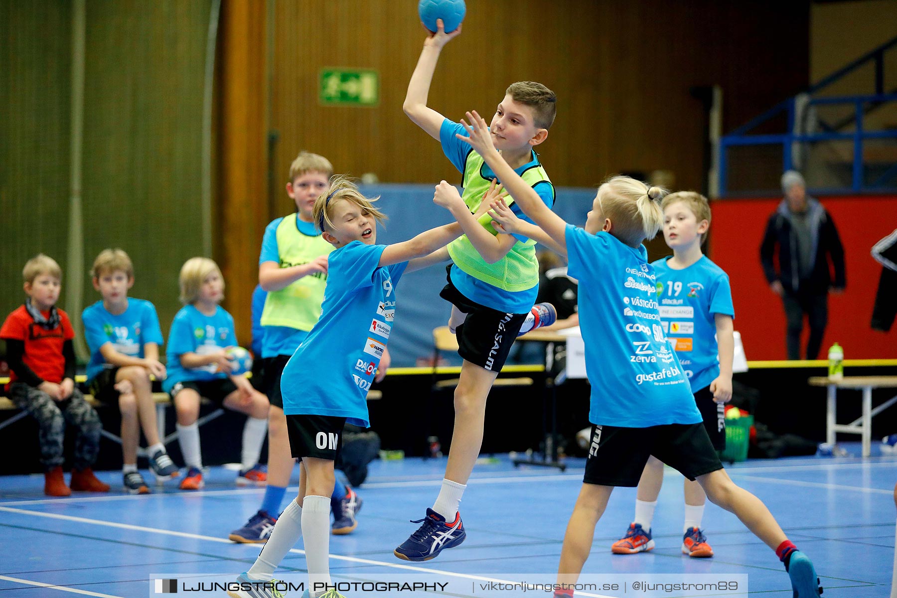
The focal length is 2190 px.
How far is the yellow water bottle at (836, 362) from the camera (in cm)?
1828.0
